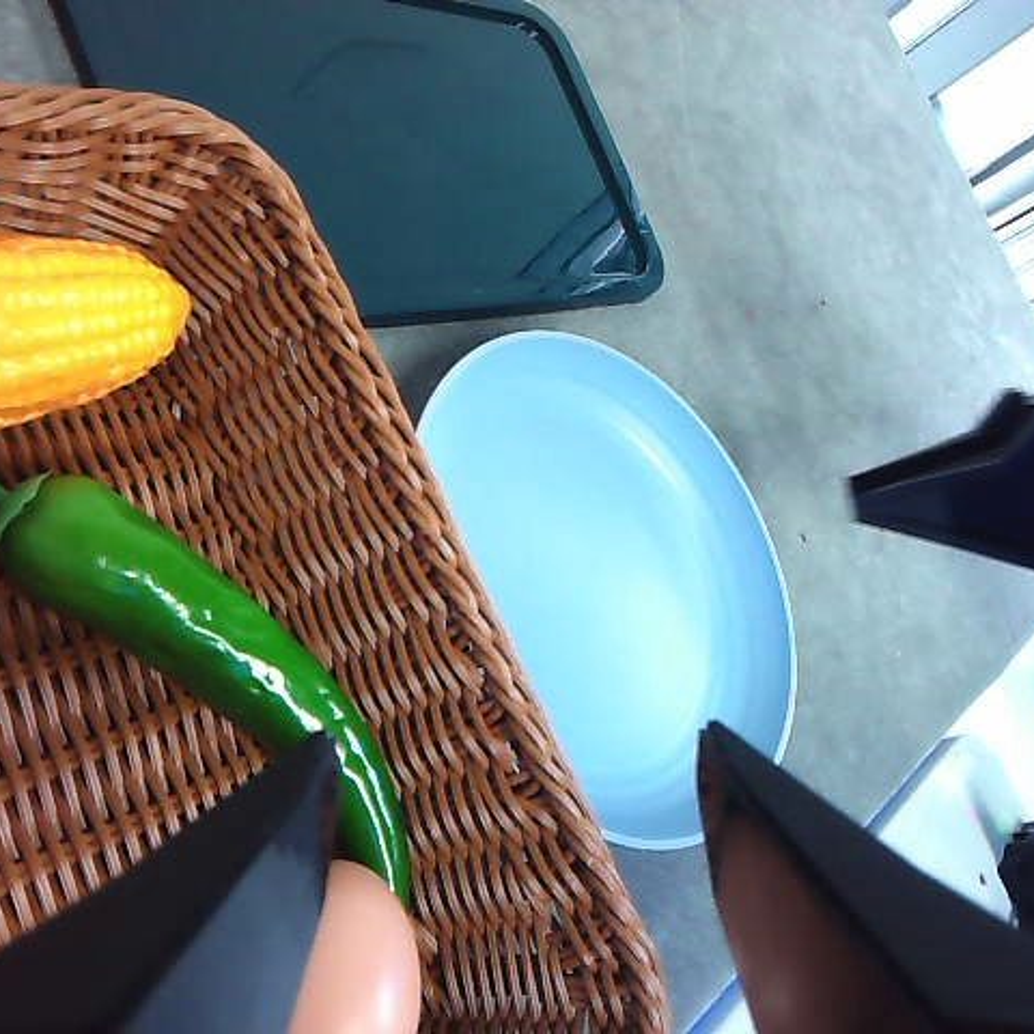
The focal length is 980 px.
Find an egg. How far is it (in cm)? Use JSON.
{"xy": [362, 981], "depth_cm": 22.5}
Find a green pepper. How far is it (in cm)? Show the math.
Location: (95, 559)
Endpoints: (175, 677), (245, 592)
Size in pixels = sqrt((245 - 175)^2 + (677 - 592)^2) = 110 px
Real size: about 2.7 cm
Distance from the camera = focal length * real size / size in pixels = 980 * 2.7 / 110 = 24.1 cm
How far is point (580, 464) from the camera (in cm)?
41.7
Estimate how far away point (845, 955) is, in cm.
8.1
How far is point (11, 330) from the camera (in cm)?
22.2
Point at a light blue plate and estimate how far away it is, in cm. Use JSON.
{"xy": [617, 537], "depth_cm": 41.5}
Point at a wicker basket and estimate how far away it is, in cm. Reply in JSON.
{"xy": [268, 442], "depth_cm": 28.5}
